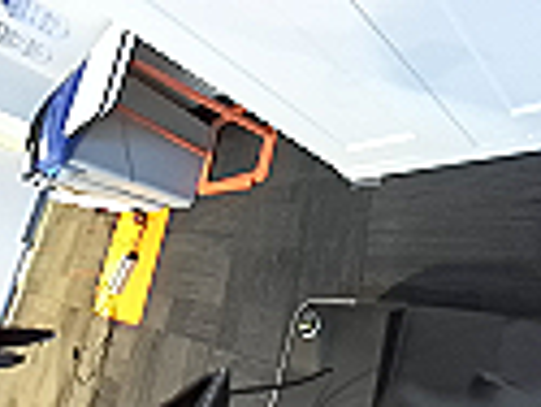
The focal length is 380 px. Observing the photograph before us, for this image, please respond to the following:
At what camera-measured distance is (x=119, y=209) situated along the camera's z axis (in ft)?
7.024

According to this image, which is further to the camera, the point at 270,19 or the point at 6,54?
the point at 6,54

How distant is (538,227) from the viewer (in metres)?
0.802

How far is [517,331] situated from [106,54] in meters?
1.440

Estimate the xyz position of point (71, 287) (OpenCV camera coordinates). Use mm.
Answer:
(-1301, 554, 2511)

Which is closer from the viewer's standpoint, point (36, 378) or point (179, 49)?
point (179, 49)

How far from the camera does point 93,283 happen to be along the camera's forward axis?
2.279 metres

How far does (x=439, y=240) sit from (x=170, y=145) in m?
1.188

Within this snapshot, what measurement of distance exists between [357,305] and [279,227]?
0.670m

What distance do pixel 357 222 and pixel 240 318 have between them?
571 mm

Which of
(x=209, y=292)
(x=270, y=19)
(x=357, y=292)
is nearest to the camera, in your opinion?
(x=270, y=19)

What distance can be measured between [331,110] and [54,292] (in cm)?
262.1

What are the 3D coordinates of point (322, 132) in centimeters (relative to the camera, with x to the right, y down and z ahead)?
(13.6, -18.6, 98.4)

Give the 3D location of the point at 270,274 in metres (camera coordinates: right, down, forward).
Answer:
(0.001, 0.257, 1.358)

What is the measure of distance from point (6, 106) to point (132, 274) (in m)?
0.968

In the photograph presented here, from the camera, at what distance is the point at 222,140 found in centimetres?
178.2

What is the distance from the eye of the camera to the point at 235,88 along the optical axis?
868 millimetres

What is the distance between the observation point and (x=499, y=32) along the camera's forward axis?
1.877 ft

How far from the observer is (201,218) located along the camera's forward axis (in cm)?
182.2

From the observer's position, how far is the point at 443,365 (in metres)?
0.628

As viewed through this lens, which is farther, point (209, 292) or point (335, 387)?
point (209, 292)

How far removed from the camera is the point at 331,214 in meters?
1.245

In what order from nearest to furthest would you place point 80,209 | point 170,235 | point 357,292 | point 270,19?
point 270,19, point 357,292, point 170,235, point 80,209
